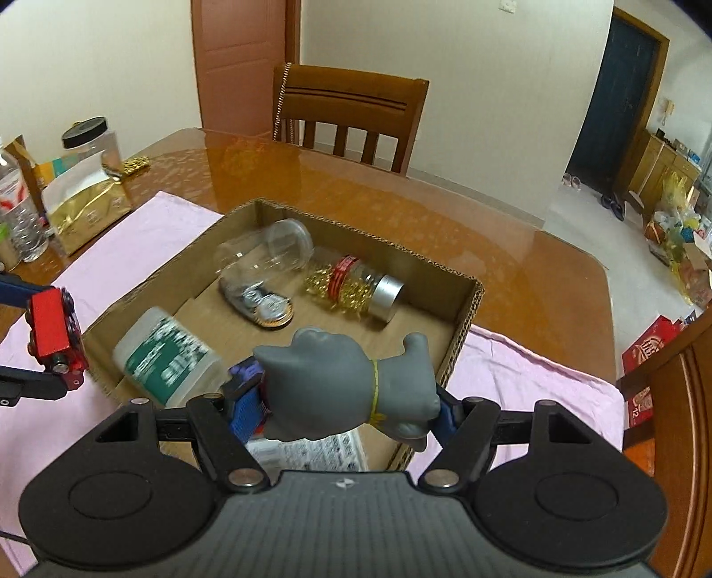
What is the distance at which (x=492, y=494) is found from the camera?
49 mm

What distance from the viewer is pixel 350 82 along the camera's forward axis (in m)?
0.665

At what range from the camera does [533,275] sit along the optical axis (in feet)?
1.302

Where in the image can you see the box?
[463, 320]

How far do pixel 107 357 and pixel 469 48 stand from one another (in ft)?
6.522

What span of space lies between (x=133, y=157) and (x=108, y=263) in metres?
0.379

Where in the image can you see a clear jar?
[263,253]

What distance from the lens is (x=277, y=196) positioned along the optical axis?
1.538 feet

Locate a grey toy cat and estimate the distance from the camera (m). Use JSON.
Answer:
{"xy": [347, 391], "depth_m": 0.109}

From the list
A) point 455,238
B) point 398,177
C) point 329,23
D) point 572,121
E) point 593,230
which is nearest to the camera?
point 455,238

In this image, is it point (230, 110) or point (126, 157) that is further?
point (230, 110)

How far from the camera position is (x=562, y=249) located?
44.7cm

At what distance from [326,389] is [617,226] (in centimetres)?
314.9

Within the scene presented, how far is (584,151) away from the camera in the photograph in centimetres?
255.0

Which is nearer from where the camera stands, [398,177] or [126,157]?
[398,177]

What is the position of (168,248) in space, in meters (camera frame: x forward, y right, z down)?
(0.384, -0.231, -0.073)

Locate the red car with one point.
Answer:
(53, 334)

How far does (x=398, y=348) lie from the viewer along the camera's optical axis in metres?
0.298

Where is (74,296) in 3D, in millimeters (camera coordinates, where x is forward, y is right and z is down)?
(324, -353, -11)

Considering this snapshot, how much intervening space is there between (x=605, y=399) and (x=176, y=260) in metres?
0.466

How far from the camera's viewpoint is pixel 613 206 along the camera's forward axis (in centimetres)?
226.4
